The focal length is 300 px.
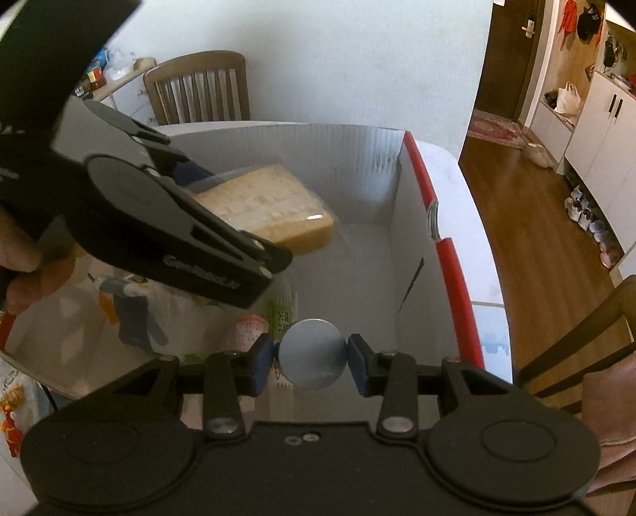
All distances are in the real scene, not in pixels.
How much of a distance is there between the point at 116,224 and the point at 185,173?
0.384 feet

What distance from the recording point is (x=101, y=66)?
741 millimetres

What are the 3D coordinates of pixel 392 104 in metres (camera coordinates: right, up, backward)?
(0.301, 0.624, -0.953)

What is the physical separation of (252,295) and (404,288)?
0.123 m

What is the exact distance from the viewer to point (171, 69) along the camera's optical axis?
2.734 ft

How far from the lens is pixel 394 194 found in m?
0.250

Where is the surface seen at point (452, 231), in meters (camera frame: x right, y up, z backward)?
(0.143, 0.041, -0.276)

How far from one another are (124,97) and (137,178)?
1.089m

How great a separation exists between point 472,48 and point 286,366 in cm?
113.6

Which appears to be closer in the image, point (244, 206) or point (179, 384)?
point (179, 384)

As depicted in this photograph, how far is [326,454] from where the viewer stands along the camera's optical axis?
0.160 ft

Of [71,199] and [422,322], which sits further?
[422,322]

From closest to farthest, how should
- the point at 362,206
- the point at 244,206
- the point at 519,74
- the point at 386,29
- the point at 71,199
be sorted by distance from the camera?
the point at 71,199
the point at 244,206
the point at 362,206
the point at 386,29
the point at 519,74

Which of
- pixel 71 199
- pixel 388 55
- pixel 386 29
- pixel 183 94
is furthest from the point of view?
pixel 183 94

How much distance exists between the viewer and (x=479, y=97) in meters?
1.953

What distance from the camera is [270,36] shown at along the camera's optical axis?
0.791m

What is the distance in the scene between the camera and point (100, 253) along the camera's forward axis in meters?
0.075

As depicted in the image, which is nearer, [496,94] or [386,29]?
[386,29]

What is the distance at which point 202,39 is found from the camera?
800mm

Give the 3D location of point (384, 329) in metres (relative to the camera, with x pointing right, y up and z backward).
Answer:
(0.056, -0.045, -0.220)

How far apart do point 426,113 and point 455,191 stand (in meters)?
0.855

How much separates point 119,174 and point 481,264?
0.285 meters

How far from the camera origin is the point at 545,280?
1093mm
